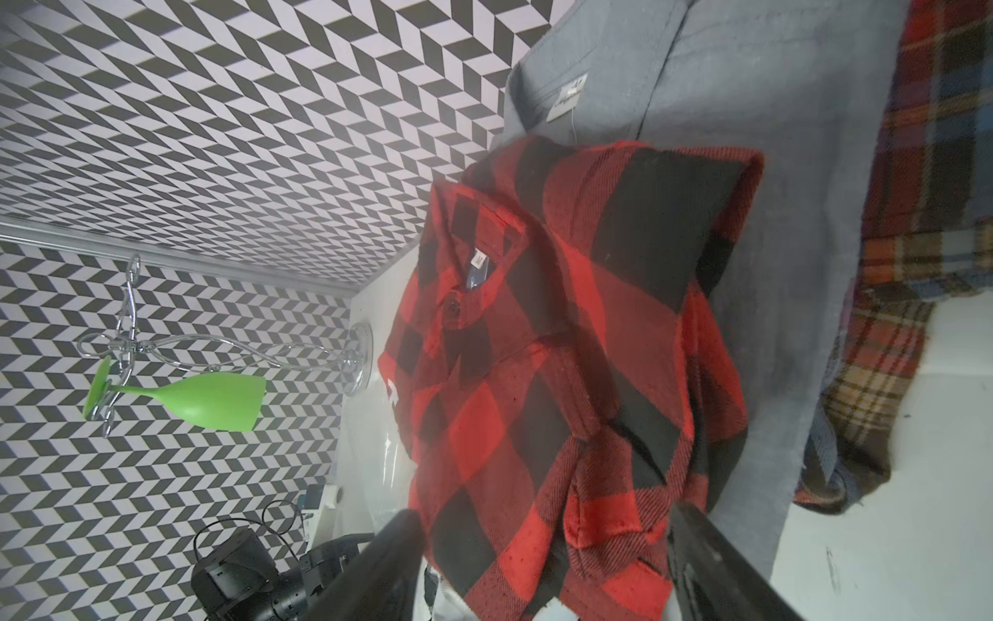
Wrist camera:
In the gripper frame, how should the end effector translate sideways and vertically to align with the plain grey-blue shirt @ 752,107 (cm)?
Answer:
Move the gripper 7.9 centimeters right and 9.5 centimeters up.
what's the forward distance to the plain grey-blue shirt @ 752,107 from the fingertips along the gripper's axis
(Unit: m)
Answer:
About 0.077 meters along the axis.
